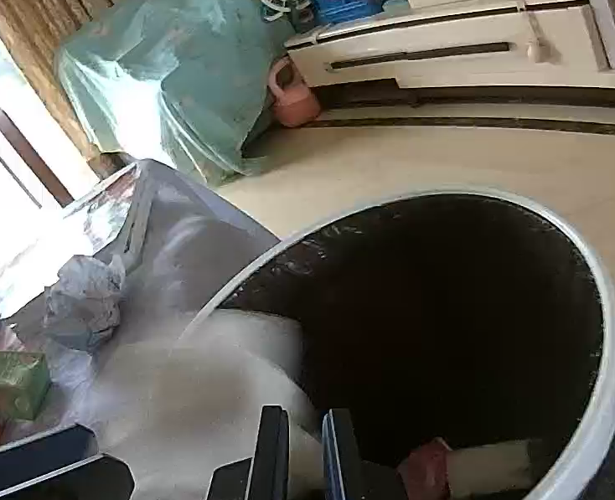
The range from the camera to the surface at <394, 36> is 1.31 m.
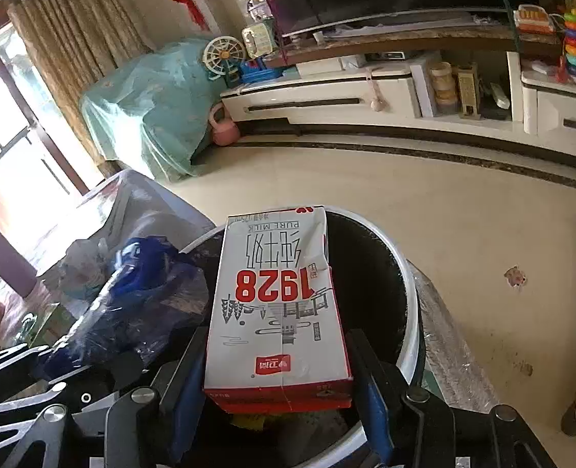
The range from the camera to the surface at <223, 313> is 0.11 m.
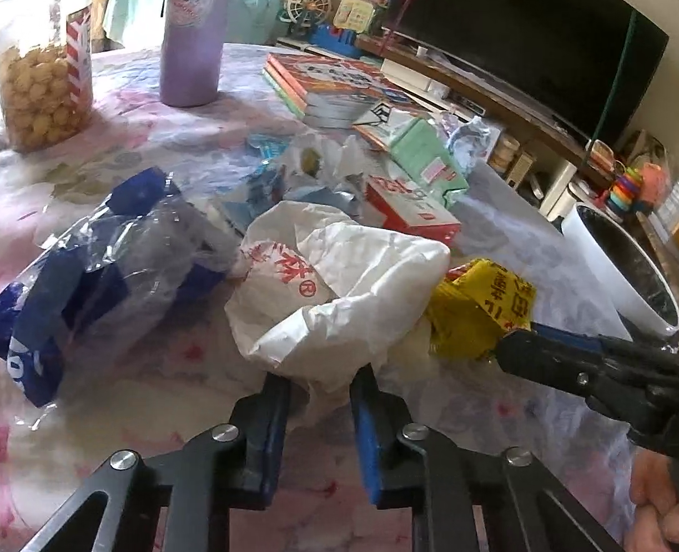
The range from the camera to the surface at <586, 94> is 1.01 m.
